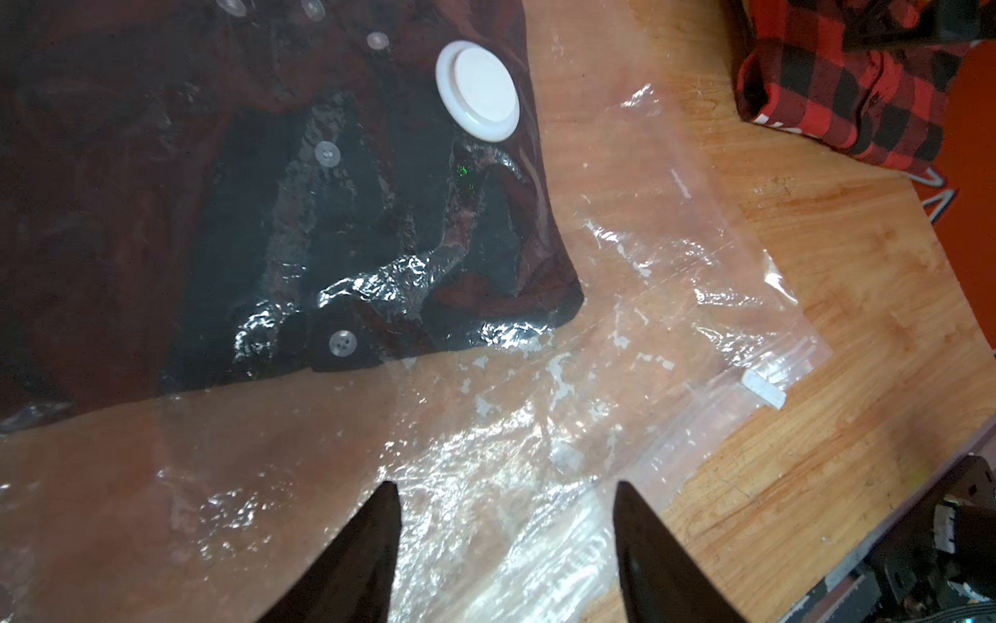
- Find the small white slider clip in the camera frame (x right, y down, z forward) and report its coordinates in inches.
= (8.0, 2.4, 10.7)
